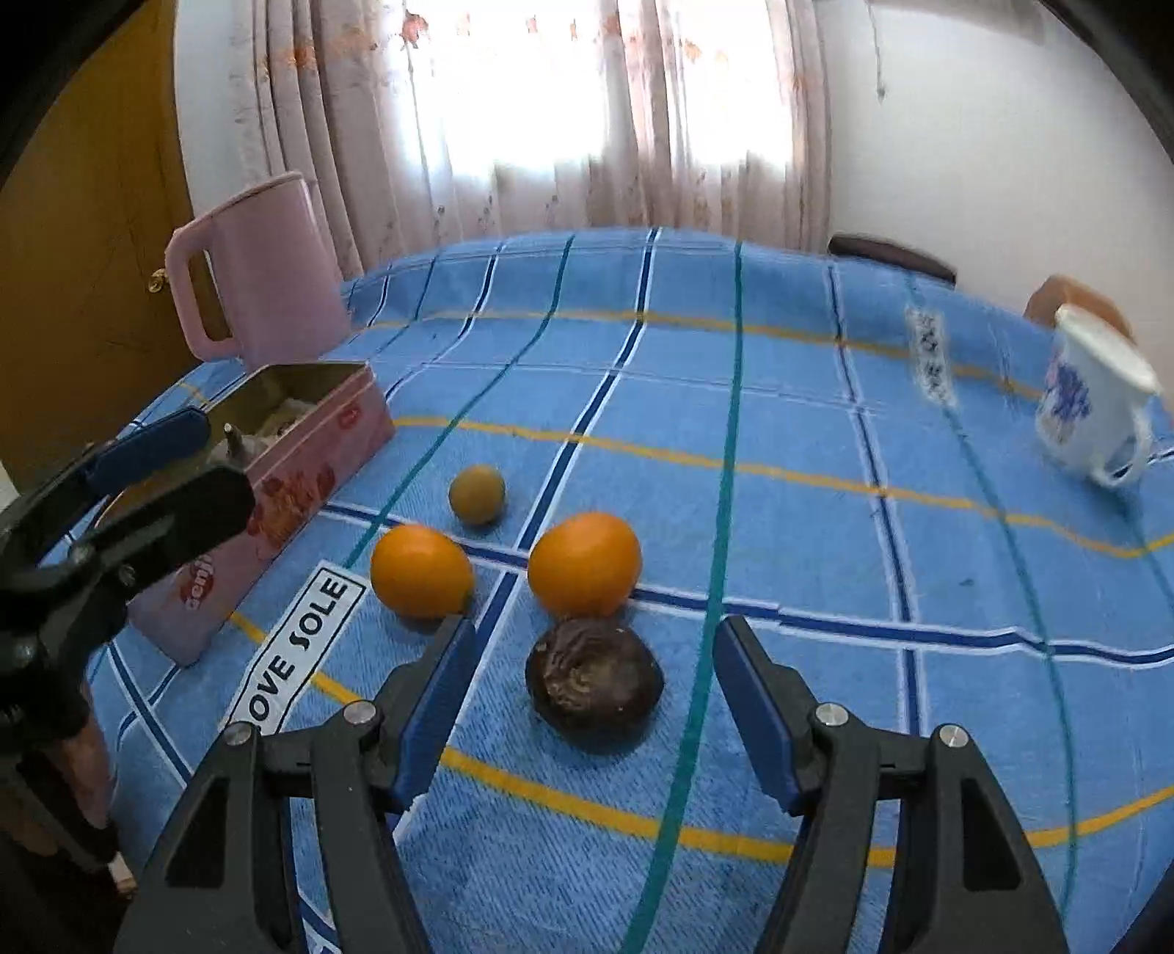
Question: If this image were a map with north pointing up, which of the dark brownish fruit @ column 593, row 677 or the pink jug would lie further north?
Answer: the pink jug

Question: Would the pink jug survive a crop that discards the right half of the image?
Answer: yes

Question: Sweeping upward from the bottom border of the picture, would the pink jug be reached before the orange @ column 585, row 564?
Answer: no

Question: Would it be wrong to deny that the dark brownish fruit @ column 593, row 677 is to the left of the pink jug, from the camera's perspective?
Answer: no

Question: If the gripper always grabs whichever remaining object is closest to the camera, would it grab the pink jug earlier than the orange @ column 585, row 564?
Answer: no

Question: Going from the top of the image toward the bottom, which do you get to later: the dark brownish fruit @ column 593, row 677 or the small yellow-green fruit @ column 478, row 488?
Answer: the dark brownish fruit

